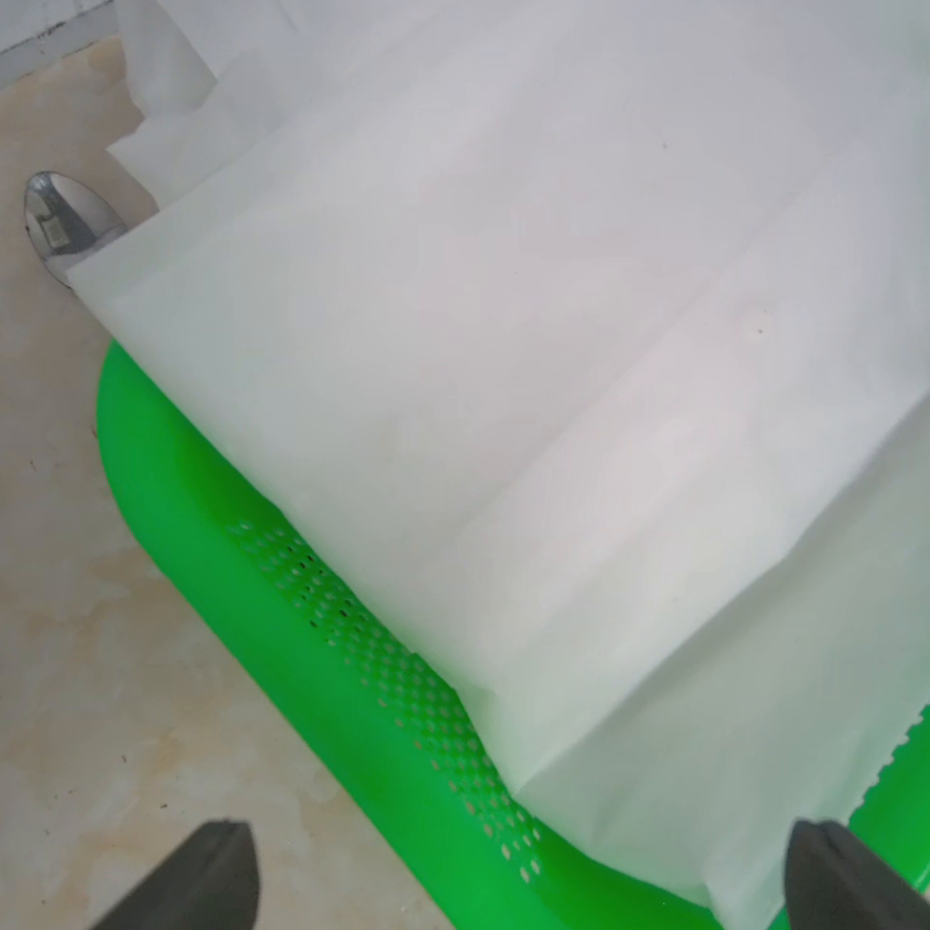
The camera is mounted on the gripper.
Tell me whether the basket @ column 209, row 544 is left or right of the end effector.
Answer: Left
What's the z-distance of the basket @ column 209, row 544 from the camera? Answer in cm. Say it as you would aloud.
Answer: Seventeen centimetres
